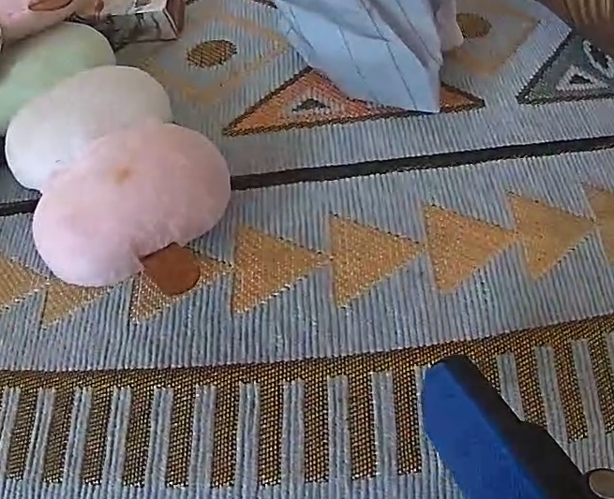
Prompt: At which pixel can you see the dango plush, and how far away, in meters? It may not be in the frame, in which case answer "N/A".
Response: 91,112, 0.15 meters

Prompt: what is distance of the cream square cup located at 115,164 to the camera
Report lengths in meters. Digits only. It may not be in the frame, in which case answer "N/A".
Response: N/A

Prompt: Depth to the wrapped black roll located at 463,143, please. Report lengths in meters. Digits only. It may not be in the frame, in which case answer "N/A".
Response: N/A

